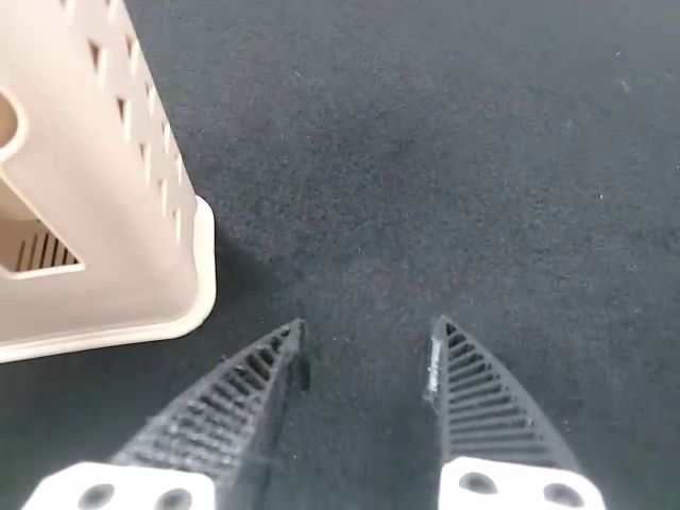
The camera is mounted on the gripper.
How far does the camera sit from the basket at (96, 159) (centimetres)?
11.1 cm.
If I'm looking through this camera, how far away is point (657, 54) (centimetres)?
25.4 cm.
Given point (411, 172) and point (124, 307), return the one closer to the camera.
Point (124, 307).
